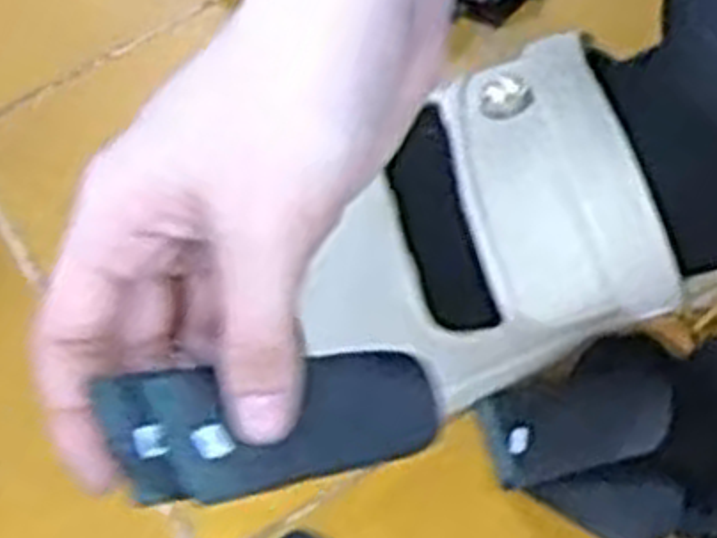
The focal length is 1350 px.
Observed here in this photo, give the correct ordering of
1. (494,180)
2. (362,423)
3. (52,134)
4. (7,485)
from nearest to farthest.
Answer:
(362,423), (494,180), (7,485), (52,134)

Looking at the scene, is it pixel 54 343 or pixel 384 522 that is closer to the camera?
pixel 54 343

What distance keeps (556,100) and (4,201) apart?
21.9 cm

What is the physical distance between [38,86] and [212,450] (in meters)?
0.250

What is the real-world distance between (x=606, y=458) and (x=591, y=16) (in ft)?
0.664

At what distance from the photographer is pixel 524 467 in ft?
1.501

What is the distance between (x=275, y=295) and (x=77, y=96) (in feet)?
0.799

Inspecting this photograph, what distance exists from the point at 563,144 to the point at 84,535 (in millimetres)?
207

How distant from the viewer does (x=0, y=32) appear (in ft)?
1.804

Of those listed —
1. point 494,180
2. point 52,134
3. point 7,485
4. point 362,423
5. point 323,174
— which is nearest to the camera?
point 323,174

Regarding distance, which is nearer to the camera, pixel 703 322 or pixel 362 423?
pixel 362 423

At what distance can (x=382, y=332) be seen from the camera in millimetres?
428

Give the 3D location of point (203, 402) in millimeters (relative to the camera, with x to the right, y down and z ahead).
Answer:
(-39, 34, 342)

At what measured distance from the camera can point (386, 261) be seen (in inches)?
16.45

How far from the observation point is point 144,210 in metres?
0.327

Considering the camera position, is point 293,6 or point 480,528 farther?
point 480,528

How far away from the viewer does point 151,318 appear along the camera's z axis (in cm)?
35.5

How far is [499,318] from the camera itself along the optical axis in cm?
42.2

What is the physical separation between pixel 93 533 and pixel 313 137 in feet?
0.680

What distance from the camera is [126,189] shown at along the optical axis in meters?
0.329

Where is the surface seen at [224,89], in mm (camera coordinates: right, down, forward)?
(-32, -43, 323)

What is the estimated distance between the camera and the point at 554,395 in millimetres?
466

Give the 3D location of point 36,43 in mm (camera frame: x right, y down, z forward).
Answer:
(-131, -92, 548)
